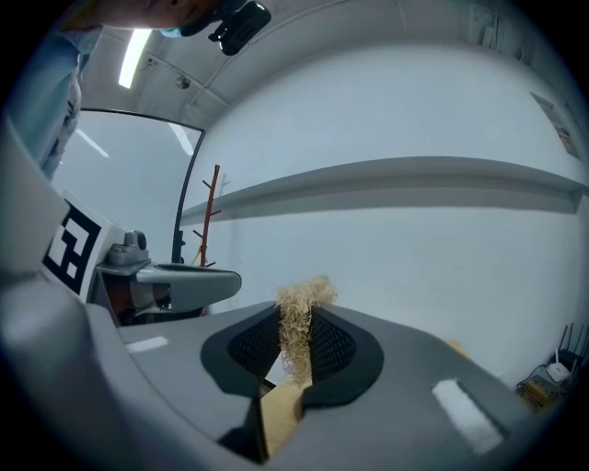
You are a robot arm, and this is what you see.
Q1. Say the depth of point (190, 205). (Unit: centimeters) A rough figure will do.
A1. 139

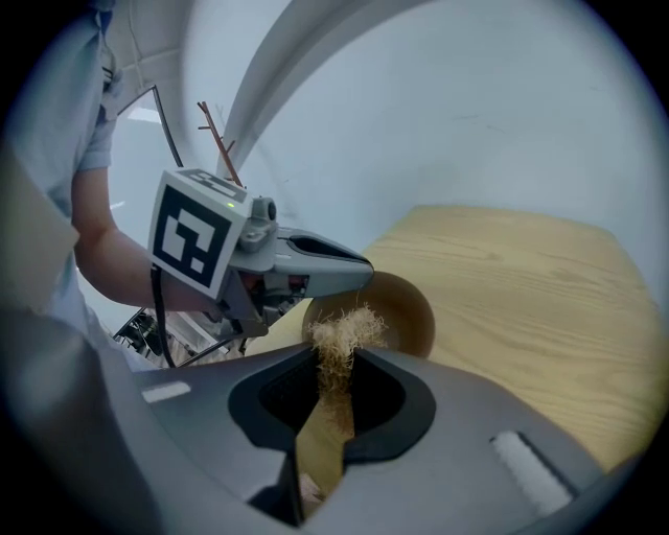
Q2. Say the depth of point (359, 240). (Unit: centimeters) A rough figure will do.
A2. 75

